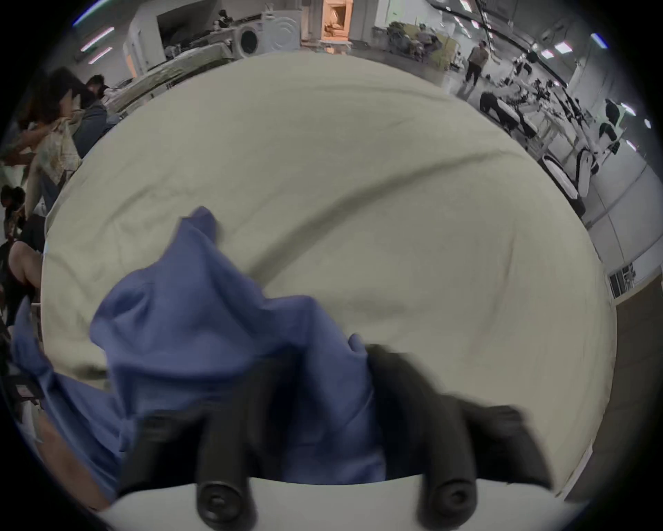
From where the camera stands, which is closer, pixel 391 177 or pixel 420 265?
pixel 420 265

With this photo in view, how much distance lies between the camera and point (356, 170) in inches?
5.93

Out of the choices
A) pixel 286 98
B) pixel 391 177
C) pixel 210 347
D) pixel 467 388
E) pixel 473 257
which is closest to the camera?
pixel 210 347

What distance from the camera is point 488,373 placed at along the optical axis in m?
0.10

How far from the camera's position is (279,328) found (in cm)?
7.8

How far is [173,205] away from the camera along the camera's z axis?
0.12m

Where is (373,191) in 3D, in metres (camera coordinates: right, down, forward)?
(0.033, -0.058, 0.143)

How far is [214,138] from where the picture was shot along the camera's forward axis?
159 millimetres

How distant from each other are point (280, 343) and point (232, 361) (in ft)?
0.08

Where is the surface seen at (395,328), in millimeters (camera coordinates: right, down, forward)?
(38, 36, 107)

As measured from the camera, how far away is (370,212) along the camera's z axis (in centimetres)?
13.5

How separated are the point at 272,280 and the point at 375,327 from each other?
0.07 m

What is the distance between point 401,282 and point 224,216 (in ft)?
0.42

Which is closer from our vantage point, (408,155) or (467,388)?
(467,388)

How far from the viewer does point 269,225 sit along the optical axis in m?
0.12

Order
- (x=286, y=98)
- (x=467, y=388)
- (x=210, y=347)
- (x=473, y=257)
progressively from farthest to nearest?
1. (x=286, y=98)
2. (x=473, y=257)
3. (x=467, y=388)
4. (x=210, y=347)

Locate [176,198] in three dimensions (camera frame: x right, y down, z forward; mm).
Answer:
(-130, -56, 126)

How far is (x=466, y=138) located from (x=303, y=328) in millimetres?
355

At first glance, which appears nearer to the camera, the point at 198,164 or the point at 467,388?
the point at 467,388

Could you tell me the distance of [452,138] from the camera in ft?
0.69

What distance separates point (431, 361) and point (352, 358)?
62 millimetres

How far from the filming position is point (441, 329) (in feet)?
0.36

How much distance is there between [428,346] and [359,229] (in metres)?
0.09
